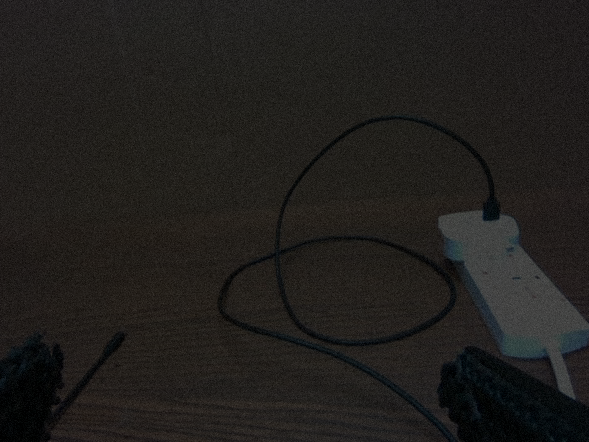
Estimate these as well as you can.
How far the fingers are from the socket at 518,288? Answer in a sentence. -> Distance from the claw tips to the socket at 518,288 is estimated at 329 mm.
